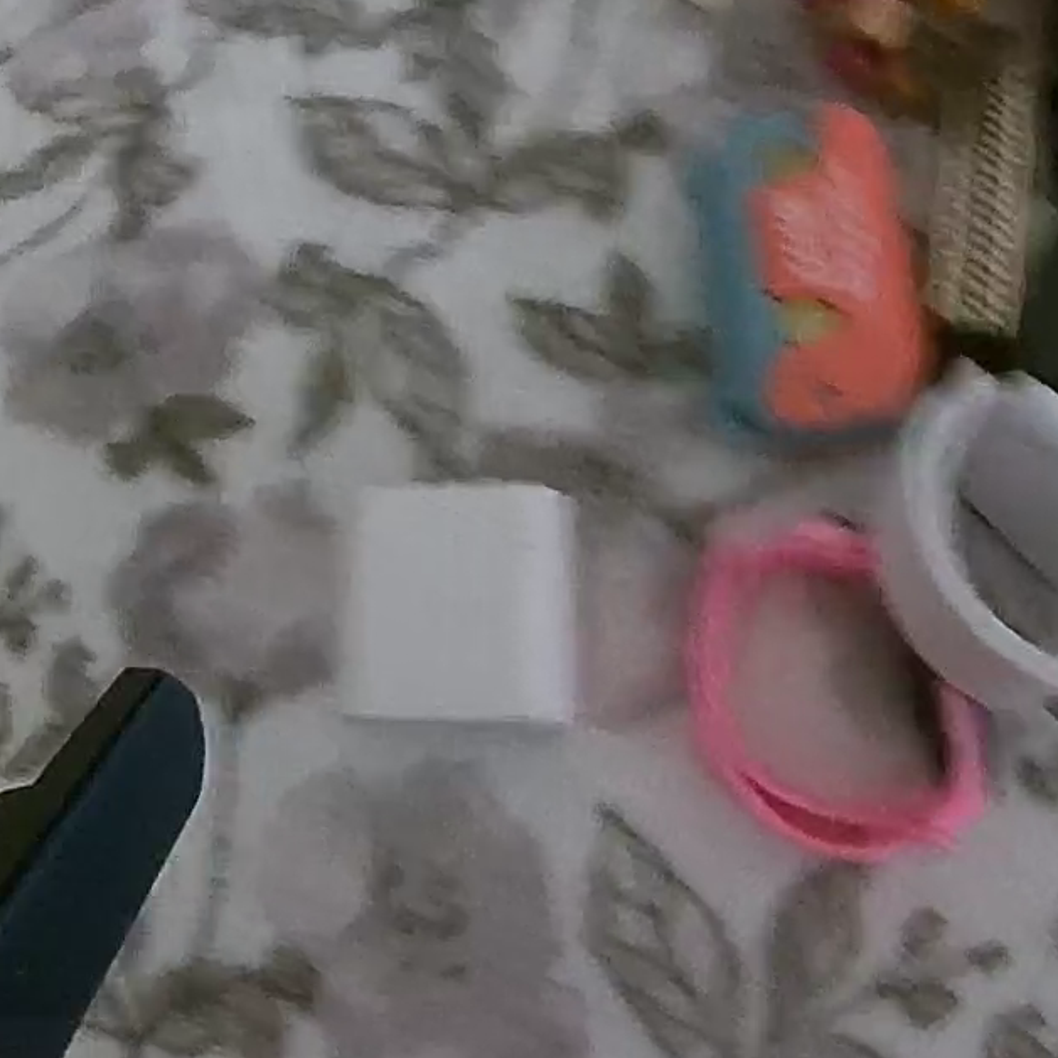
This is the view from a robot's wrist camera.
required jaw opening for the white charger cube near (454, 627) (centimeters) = 4
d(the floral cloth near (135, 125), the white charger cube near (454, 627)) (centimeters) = 18
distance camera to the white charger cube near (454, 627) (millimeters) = 172
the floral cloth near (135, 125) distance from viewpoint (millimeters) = 258
